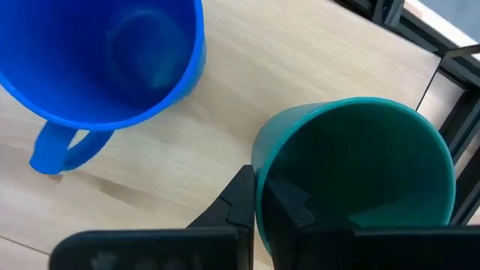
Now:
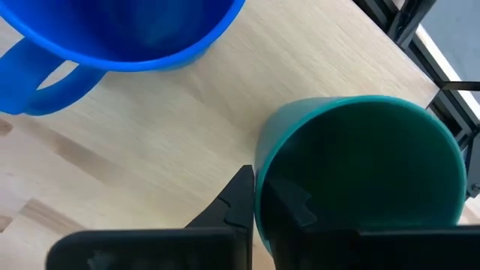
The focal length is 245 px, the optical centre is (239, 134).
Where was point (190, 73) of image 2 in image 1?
[190, 101]
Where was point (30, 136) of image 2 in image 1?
[76, 180]
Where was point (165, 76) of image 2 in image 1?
[169, 109]
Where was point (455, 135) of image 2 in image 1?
[478, 98]
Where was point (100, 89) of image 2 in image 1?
[120, 133]
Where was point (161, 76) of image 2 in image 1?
[166, 110]
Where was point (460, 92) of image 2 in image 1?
[474, 56]
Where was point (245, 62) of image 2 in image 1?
[237, 81]
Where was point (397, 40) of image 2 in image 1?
[384, 21]
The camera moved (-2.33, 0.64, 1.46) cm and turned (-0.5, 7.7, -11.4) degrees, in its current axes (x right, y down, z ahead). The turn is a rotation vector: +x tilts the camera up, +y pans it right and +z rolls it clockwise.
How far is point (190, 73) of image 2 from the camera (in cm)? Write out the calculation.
Match in image 1: (190, 101)
Lens distortion: small
With the camera's turn undone = (190, 101) rotated by (0.5, -7.7, 11.4) degrees = (163, 85)
Disparity in x = 163 - 190 = -27 px
Pixels from centre = 163 - 239 = -76 px
Depth = (focal length × move right - pixels from centre × move ahead) / disparity = (245 × (-2.33) - (-76) × 1.46) / (-27) = (-570.85 - (-110.96)) / (-27) = -459.89 / (-27) = 17.0 cm
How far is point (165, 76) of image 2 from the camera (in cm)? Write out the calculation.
Match in image 1: (169, 109)
Lens distortion: small
With the camera's turn undone = (169, 109) rotated by (0.5, -7.7, 11.4) degrees = (139, 88)
Disparity in x = 139 - 165 = -26 px
Pixels from centre = 139 - 239 = -100 px
Depth = (focal length × move right - pixels from centre × move ahead) / disparity = (245 × (-2.33) - (-100) × 1.46) / (-26) = (-570.85 - (-146)) / (-26) = -424.85 / (-26) = 16.3 cm
